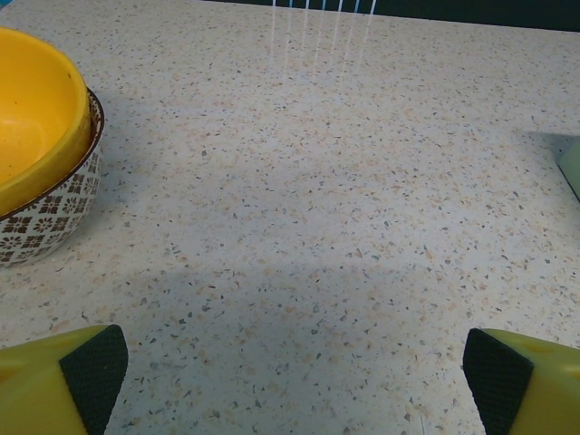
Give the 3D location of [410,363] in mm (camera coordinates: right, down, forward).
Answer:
(56, 68, 162)

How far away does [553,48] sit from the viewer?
1.243 ft

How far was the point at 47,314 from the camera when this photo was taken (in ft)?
0.535

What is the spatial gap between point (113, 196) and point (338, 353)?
0.509ft

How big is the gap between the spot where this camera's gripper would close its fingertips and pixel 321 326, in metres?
0.080

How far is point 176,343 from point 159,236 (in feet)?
0.202

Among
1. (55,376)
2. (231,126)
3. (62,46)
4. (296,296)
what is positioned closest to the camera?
(55,376)

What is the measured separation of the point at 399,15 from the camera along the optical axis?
15.68 inches

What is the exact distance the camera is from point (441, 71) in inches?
12.97

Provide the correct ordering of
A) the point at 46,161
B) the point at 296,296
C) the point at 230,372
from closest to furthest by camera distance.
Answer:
the point at 46,161
the point at 230,372
the point at 296,296

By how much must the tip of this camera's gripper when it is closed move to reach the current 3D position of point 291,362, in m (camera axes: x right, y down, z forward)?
(-0.001, 0.031, 0.066)

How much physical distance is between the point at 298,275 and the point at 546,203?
0.585ft

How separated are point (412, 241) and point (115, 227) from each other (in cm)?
16.9

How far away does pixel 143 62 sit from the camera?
29.9 centimetres

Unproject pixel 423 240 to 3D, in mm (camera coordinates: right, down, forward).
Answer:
(78, 14, 206)

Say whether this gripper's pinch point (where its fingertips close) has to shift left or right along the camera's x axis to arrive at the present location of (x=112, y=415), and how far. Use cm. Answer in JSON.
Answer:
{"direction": "left", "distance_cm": 7.2}

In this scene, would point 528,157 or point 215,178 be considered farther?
point 528,157

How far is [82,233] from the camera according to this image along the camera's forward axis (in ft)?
0.627

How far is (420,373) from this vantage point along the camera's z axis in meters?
0.160

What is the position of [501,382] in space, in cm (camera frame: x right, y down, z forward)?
(4.7, 3.7, 7.8)

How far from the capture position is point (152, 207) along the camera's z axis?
20.5 cm

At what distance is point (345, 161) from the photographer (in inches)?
9.53

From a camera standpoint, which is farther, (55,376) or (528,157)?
(528,157)

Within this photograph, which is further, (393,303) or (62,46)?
(62,46)

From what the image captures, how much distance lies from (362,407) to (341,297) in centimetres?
5.1

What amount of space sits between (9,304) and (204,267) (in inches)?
3.58

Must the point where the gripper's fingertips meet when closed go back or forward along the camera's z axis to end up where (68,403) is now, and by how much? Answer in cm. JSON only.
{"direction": "back", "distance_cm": 2.2}
